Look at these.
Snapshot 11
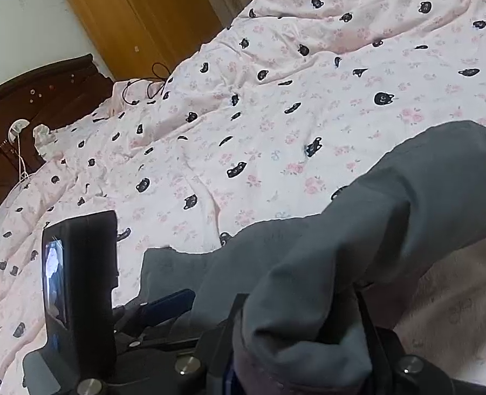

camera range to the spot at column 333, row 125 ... 42.2 centimeters
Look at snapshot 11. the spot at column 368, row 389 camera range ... 6.8 centimeters
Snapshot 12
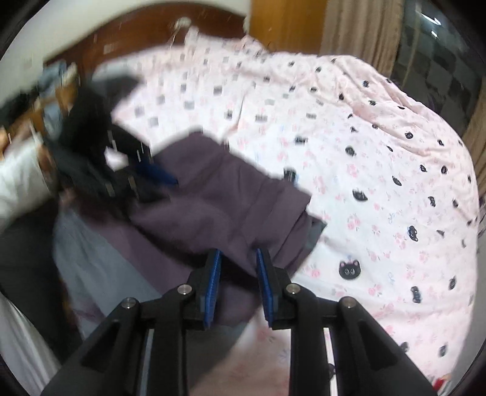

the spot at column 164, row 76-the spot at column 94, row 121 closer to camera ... the spot at column 94, row 121
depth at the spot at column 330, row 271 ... 20.2 centimeters
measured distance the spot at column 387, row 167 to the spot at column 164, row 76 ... 90.0 centimeters
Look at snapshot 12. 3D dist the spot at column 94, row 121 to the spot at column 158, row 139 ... 23.9 centimeters
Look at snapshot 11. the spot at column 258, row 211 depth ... 37.3 centimeters
